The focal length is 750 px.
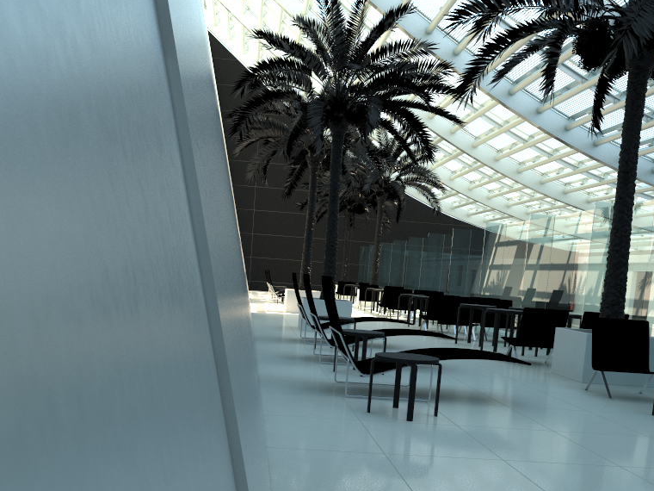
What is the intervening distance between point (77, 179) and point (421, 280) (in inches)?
1044

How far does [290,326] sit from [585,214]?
624cm

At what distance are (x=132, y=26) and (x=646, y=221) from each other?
12415 millimetres

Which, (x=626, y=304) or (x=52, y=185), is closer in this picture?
(x=52, y=185)

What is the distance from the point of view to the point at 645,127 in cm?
1983

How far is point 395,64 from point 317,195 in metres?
23.9

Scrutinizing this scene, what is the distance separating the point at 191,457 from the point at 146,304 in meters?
0.19

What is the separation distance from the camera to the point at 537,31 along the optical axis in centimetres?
1095

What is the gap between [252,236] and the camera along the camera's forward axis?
40.2 metres

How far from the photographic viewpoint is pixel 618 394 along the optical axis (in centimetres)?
883

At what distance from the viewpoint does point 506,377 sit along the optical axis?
970cm

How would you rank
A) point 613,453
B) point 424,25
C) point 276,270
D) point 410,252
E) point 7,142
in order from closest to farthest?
point 7,142
point 613,453
point 424,25
point 410,252
point 276,270

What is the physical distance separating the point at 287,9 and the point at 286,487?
25.7 m

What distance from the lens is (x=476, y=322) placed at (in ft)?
57.2

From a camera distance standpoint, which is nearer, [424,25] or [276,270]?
[424,25]

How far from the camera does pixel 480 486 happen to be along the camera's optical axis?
4.30 meters

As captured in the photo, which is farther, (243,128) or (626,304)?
(243,128)

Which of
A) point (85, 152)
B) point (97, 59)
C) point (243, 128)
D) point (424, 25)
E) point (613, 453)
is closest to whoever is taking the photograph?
point (85, 152)

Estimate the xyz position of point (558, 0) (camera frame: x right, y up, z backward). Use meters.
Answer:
(2.96, 3.10, -10.45)

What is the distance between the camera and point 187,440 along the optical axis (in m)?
0.64

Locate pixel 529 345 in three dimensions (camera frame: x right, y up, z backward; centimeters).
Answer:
(310, -154, -1154)

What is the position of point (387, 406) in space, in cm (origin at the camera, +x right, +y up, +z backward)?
(56, -148, -684)

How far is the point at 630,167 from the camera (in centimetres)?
1042
